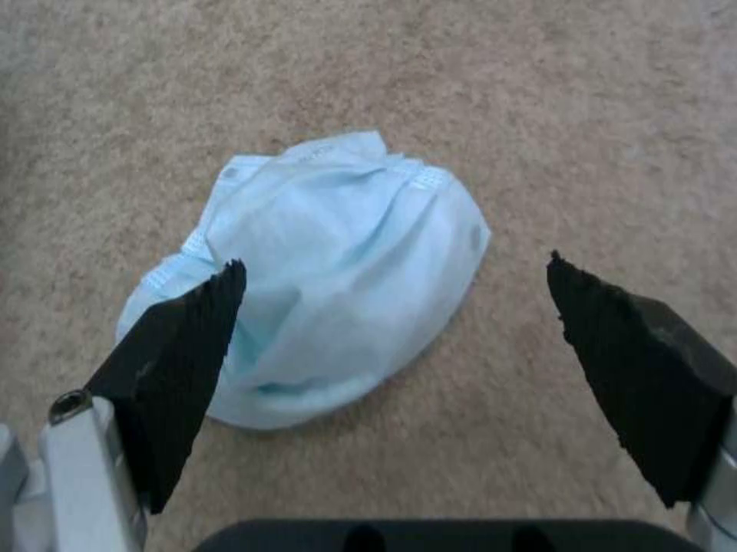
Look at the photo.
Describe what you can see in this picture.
A crumpled light-blue face mask lies on a beige carpet between the black-padded fingers of a gripper, with the mask nearer the left finger.

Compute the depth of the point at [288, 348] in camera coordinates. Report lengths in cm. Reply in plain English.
Roughly 11.8 centimetres from the viewpoint.

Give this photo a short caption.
Gripper above a crumpled face mask

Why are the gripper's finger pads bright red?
The finger pads are actually black, not bright red.

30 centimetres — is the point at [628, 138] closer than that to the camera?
yes

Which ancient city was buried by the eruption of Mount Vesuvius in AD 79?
Pompeii was buried by the eruption of Mount Vesuvius in AD 79.

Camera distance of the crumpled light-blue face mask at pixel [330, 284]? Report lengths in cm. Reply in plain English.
That's 11.8 centimetres.

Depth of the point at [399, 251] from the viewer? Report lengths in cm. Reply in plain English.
About 12.4 centimetres.

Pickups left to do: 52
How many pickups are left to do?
52 pickups

